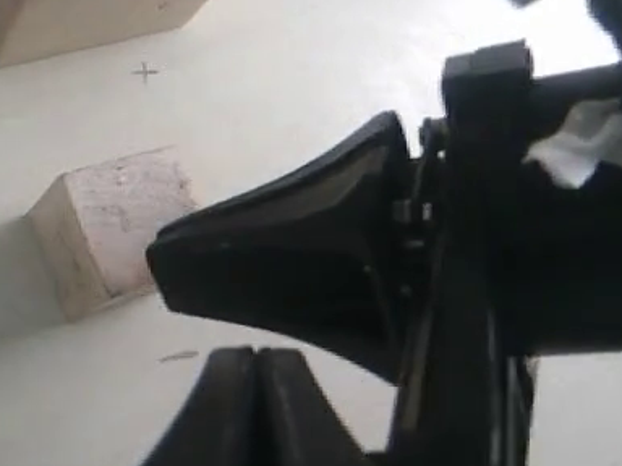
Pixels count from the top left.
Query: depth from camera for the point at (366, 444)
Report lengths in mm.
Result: The camera is 300mm from the point at (366, 444).
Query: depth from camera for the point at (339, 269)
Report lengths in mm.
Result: The camera is 188mm from the point at (339, 269).
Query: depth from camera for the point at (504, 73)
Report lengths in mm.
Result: The camera is 167mm from the point at (504, 73).
